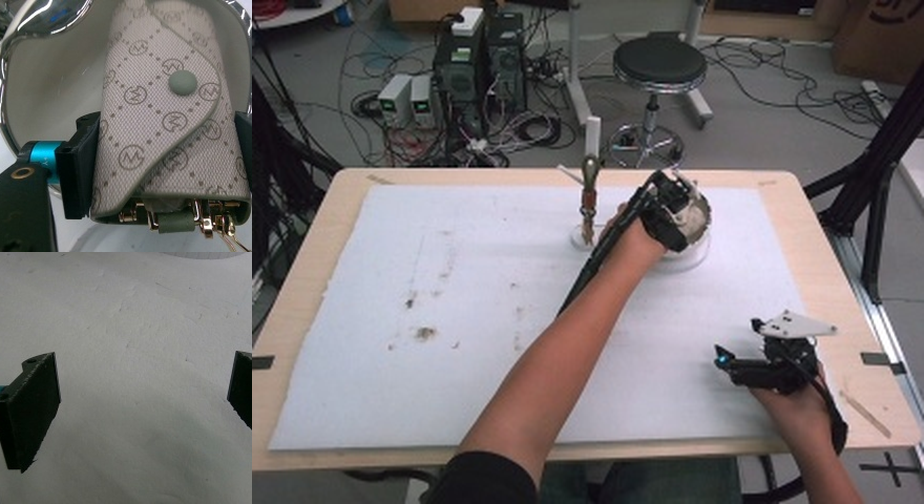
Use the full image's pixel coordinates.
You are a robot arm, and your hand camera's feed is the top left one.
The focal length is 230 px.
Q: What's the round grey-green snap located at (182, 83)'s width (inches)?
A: 0.4in.
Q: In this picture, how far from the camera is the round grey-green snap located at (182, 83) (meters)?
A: 0.091m.
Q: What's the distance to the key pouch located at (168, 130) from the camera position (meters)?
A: 0.085m.
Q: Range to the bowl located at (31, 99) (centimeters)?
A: 11.3cm.
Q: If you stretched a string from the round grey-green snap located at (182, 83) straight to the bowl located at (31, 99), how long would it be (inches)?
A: 3.0in.
